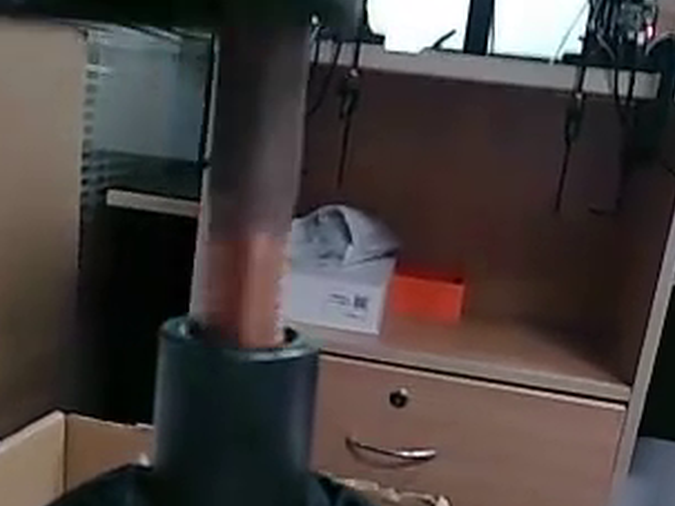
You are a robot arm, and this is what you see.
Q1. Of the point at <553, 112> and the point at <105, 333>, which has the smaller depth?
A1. point at <553, 112>

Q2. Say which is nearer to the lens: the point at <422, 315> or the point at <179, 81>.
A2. point at <422, 315>

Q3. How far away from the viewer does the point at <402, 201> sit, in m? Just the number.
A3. 1.39

